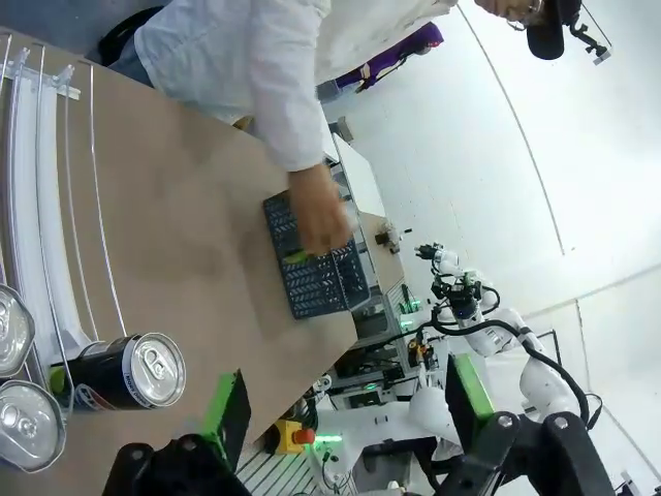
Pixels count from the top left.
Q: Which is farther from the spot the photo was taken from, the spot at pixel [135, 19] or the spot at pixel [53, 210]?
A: spot at pixel [135, 19]
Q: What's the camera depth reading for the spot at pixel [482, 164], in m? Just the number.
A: 3.9
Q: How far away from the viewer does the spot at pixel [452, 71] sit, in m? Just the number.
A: 3.9
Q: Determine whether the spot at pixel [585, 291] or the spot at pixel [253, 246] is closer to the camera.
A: spot at pixel [253, 246]
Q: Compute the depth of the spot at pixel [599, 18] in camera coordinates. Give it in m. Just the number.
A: 3.2
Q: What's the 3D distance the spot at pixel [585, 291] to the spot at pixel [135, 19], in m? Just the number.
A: 4.8
